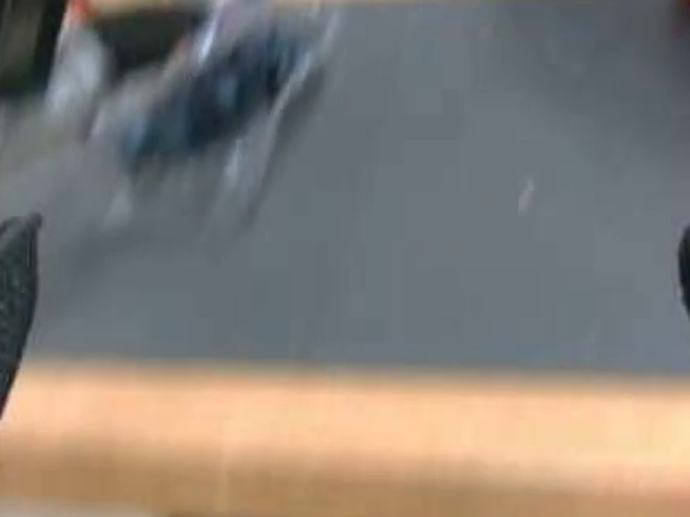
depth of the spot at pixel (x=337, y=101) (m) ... 0.44
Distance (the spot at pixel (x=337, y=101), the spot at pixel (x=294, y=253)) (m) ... 0.14
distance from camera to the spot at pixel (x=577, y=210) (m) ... 0.33
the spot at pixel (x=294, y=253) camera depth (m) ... 0.32
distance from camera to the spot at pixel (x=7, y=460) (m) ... 0.24
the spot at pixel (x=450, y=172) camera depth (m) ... 0.36
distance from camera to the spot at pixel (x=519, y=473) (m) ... 0.22
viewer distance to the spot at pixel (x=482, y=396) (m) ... 0.24
